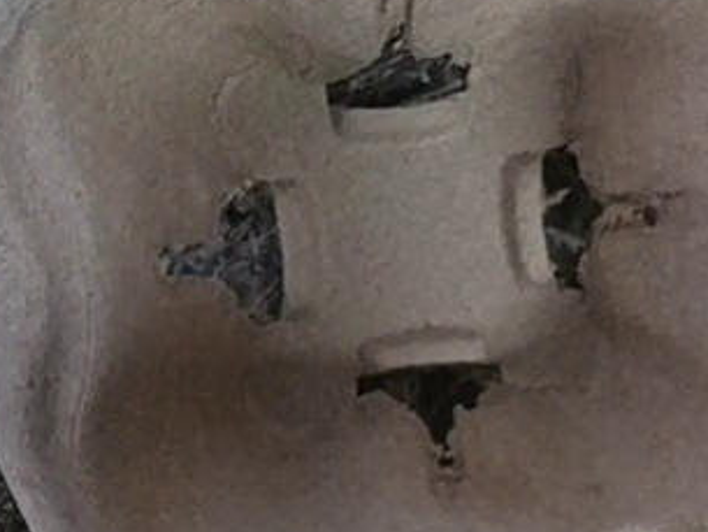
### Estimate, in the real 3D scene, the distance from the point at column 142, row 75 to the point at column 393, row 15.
3.3 cm.

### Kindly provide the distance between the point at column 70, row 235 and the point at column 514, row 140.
6.6 cm.

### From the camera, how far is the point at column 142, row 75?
9.3 cm.

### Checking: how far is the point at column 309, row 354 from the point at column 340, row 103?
3.8 cm.

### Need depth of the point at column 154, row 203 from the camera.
9.9 cm.

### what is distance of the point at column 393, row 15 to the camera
10.1 cm.

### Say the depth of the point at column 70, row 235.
8.6 cm.

